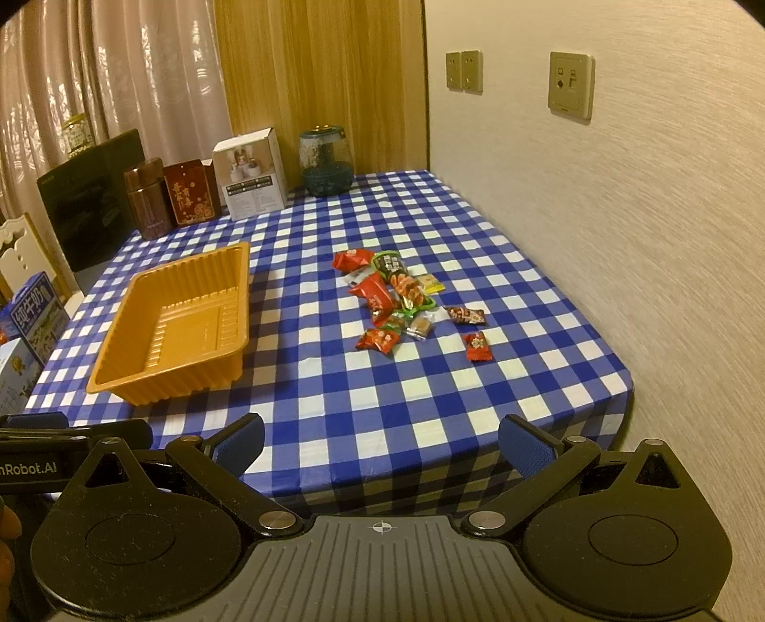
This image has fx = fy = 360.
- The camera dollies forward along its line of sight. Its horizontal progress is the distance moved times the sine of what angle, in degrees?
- 52°.
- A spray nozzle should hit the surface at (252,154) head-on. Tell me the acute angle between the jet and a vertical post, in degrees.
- 90°.
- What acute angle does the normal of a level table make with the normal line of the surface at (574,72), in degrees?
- 90°.
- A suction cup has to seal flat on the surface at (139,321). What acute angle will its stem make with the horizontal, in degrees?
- 15°.
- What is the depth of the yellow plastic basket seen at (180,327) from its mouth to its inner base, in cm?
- 6.2 centimetres.
